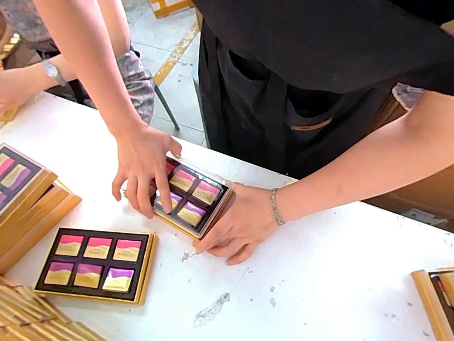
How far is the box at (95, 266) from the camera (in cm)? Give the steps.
Opposite edges: (47, 256), (151, 269)
Actual span ≈ 16.8 cm
Apparent span = √((151 - 47)² + (269 - 256)²) = 105 px
Focal length ≈ 260 px
Depth = focal length × actual span / apparent span = 260 × 16.8 / 105 = 41.6 cm
